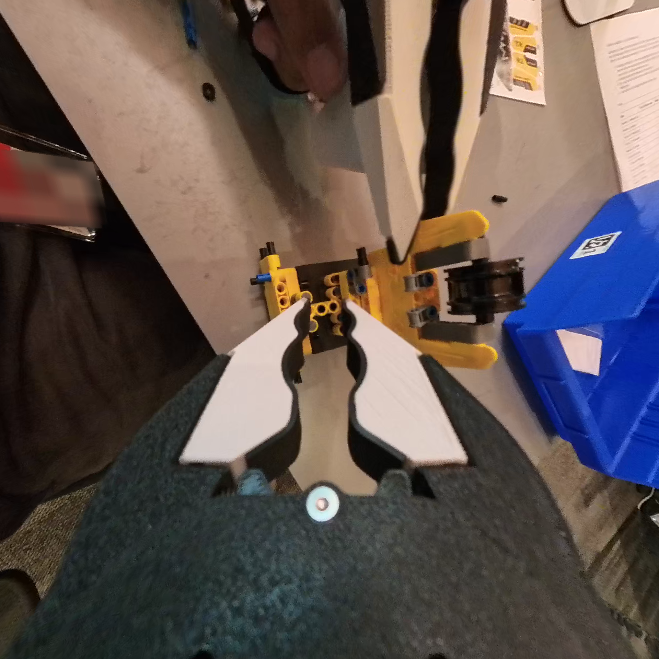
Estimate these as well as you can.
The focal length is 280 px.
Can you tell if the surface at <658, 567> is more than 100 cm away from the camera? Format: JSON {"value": true}
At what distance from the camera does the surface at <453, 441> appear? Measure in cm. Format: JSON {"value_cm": 6.8}
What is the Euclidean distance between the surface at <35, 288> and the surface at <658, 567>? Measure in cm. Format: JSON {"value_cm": 405.7}
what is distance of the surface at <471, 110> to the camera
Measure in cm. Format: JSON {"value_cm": 12.3}
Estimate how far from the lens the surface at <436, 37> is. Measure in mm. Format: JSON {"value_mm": 113}
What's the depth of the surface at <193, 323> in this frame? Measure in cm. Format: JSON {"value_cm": 30.9}
